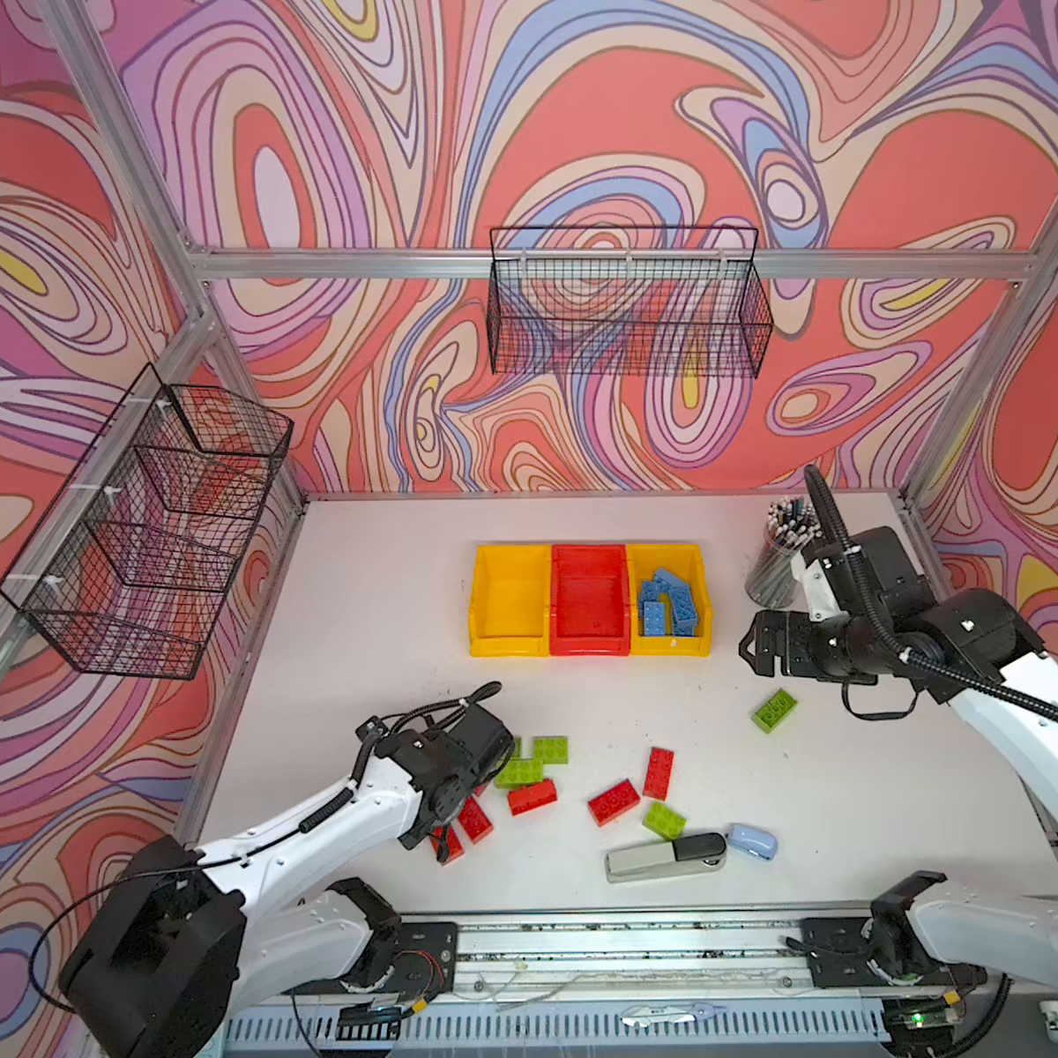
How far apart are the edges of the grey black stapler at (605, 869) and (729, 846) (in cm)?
15.4
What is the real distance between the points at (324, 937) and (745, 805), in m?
0.535
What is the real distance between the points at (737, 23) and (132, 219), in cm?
79.4
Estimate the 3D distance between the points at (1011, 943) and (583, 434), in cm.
92.3
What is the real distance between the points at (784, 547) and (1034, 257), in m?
0.538
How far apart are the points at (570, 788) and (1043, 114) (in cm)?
106.1
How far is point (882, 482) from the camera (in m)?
1.297
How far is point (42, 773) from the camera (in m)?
0.680
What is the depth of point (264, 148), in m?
0.834
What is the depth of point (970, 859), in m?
0.844
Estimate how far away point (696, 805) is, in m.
0.862
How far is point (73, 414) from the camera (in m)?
0.727
